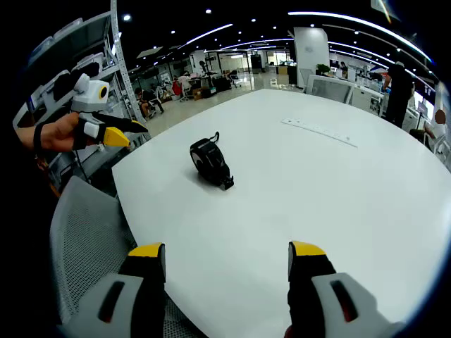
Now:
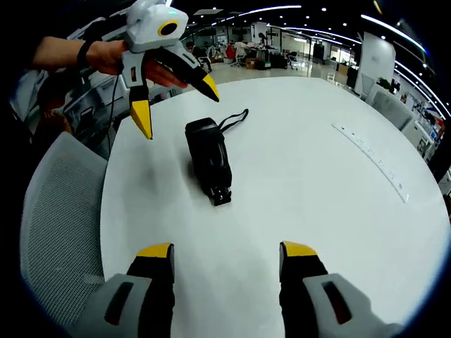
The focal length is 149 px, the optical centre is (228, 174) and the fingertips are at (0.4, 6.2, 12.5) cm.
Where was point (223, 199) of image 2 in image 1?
[229, 183]
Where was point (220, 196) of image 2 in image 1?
[226, 182]
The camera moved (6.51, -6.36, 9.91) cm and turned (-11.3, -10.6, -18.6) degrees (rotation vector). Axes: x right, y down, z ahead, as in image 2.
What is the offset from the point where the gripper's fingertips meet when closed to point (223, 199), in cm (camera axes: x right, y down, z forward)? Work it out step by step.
Match in image 1: (229, 183)
Lens distortion: small
With the camera's turn undone = (229, 183) rotated by (11.3, 10.6, 18.6) degrees = (258, 158)
Shift in y = 158 − 199 = -41 px
Pixels from centre = 158 − 174 = -16 px
Depth = (focal length × move down − pixels from centre × move ahead) / shift = (149 × (-6.36) − (-16) × 9.91) / (-41) = (-947.64 − (-158.56)) / (-41) = -789.08 / (-41) = 19.2 cm
Right of the camera = (x − centre x) × depth / focal length = (223 − 228) × 19.2 / 149 = -0.6 cm
Down from the camera = (y − centre y) × depth / focal length = (199 − 174) × 19.2 / 149 = 3.2 cm
From the fingertips = (right, down, depth) − fingertips = (-0.6, 3.2, 19.2) − (0.4, 6.2, 12.5) = (-1.0, -3.0, 6.7) cm
Is that point where the fingertips would close? no
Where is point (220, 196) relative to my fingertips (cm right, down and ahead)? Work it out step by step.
Match in image 1: (226, 182)
Lens distortion: small
With the camera's turn undone = (226, 182) rotated by (11.3, 10.6, 18.6) degrees = (256, 156)
Shift in y = 156 − 196 = -40 px
Pixels from centre = 156 − 174 = -18 px
Depth = (focal length × move down − pixels from centre × move ahead) / shift = (149 × (-6.36) − (-18) × 9.91) / (-40) = (-947.64 − (-178.38)) / (-40) = -769.26 / (-40) = 19.2 cm
Right of the camera = (x − centre x) × depth / focal length = (220 − 228) × 19.2 / 149 = -1.0 cm
Down from the camera = (y − centre y) × depth / focal length = (196 − 174) × 19.2 / 149 = 2.8 cm
From the fingertips = (right, down, depth) − fingertips = (-1.0, 2.8, 19.2) − (0.4, 6.2, 12.5) = (-1.4, -3.4, 6.7) cm
Is that point where the fingertips would close? no
